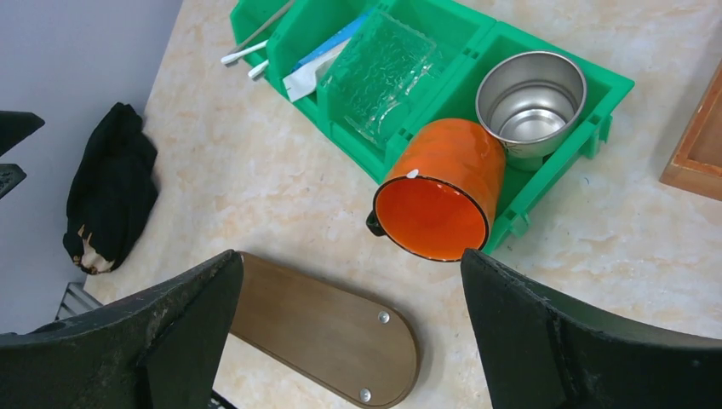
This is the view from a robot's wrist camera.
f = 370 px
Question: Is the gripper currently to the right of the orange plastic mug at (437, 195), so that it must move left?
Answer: No

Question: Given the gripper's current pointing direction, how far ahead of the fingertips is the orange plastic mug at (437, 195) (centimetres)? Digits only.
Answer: 12.9

